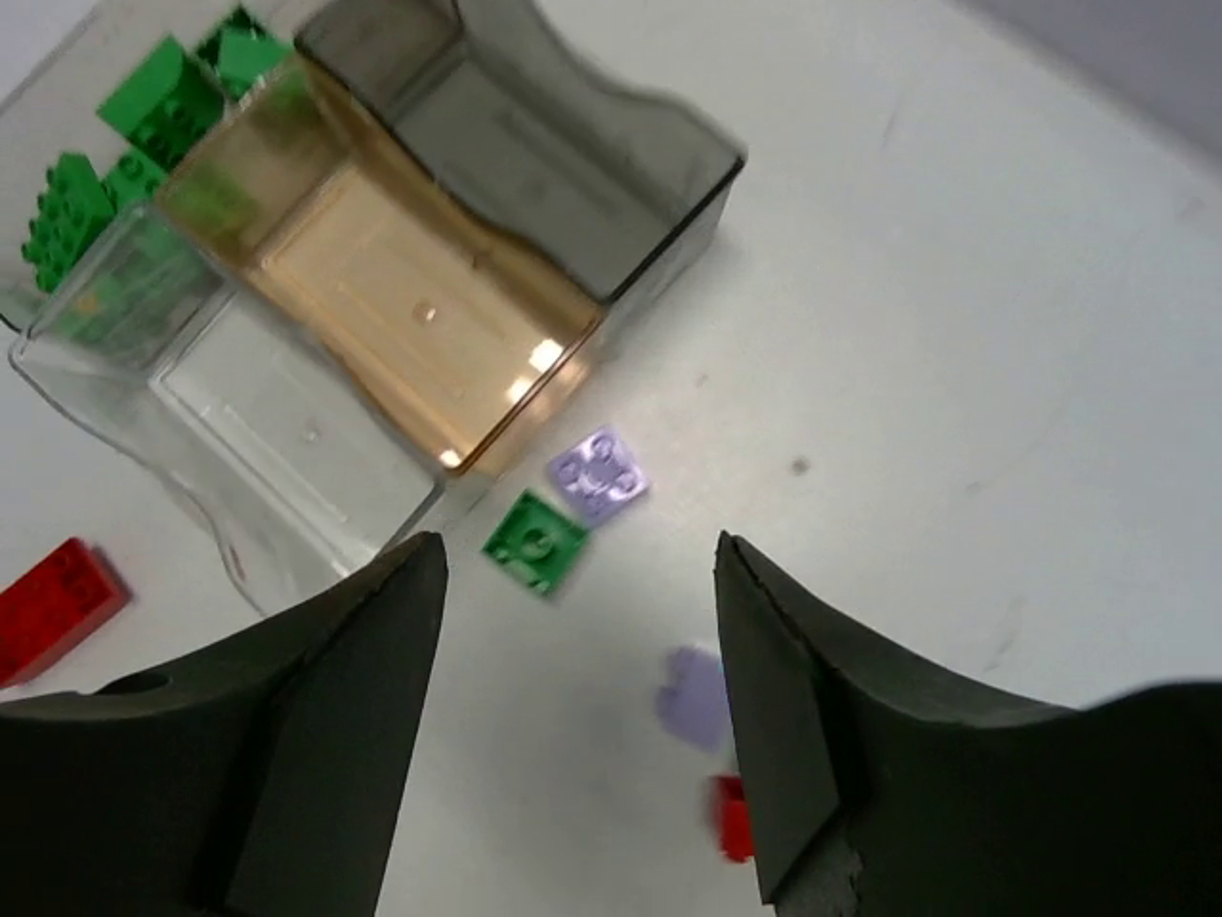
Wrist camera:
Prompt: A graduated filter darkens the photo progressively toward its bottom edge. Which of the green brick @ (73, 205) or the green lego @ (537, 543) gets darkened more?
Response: the green lego

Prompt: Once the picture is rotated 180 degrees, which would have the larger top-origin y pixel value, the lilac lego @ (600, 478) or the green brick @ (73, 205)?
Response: the green brick

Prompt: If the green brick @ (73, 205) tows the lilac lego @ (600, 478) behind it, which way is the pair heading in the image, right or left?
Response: left

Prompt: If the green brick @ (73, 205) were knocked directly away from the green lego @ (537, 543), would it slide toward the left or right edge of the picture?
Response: left

